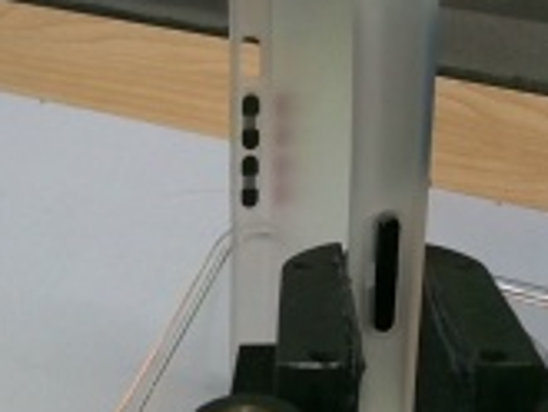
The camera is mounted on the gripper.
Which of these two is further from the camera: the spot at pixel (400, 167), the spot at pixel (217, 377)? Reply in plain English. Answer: The spot at pixel (217, 377).
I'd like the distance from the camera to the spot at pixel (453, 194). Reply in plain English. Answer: Close to 10.7 in.
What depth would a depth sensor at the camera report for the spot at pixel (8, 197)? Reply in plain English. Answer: 11.3 in from the camera.
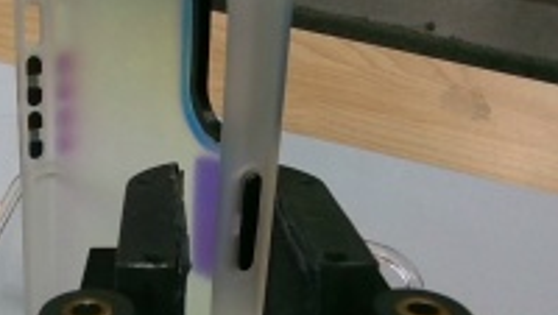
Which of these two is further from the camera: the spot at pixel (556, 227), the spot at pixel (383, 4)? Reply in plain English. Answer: The spot at pixel (383, 4).
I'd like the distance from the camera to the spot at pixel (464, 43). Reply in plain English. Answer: Close to 54.6 in.
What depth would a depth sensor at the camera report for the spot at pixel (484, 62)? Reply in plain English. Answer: 53.4 in from the camera.
